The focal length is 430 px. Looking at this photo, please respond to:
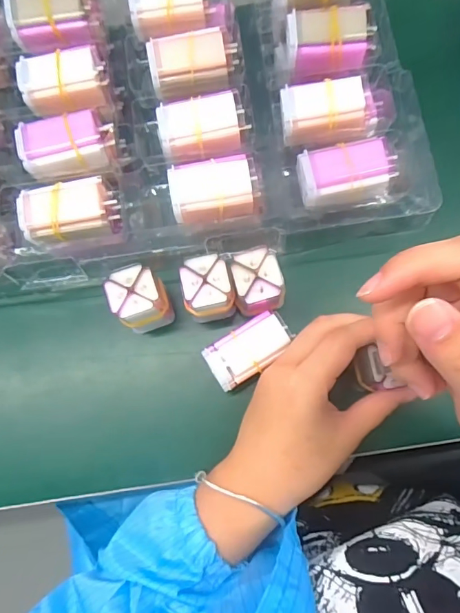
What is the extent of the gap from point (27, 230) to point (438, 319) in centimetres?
25.7

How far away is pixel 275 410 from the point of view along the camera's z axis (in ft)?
0.863

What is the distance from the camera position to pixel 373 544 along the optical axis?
234 mm

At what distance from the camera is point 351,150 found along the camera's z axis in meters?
0.289

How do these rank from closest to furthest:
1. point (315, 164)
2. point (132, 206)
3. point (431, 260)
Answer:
point (431, 260), point (315, 164), point (132, 206)

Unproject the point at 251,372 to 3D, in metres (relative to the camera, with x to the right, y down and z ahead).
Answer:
(0.015, 0.046, 0.299)

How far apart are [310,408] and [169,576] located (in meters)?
0.128

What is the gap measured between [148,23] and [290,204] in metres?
0.173

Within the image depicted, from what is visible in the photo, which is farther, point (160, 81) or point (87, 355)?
point (87, 355)

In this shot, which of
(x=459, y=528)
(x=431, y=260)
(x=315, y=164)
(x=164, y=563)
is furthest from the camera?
(x=315, y=164)

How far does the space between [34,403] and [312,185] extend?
0.854 ft

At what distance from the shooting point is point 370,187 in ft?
0.948

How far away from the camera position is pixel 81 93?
31.6cm

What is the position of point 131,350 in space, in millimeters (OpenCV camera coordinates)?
(-77, 34, 337)

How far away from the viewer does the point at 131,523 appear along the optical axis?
11.11 inches

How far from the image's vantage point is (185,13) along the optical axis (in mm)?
323

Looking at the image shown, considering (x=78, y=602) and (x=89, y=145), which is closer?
(x=78, y=602)

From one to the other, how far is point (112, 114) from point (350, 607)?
347 mm

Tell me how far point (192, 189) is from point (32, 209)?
4.28 inches

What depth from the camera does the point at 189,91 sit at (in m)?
0.317

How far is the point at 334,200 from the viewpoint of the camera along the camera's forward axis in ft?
0.960

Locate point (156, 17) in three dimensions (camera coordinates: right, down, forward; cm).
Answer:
(-5.5, -21.5, 32.2)
